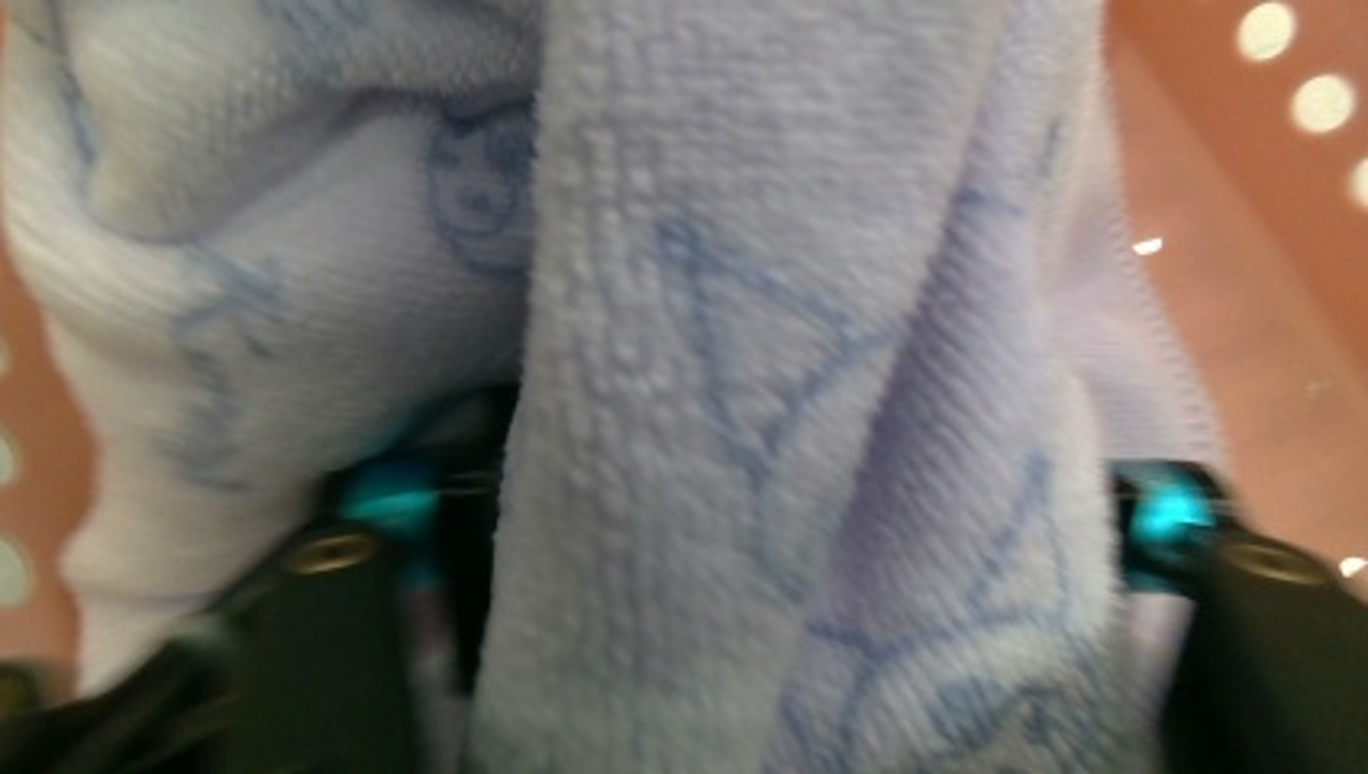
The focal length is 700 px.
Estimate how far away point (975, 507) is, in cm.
6.5
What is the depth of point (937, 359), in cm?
6.5
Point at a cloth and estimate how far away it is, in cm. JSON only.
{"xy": [824, 624], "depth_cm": 6.7}
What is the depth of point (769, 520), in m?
0.059
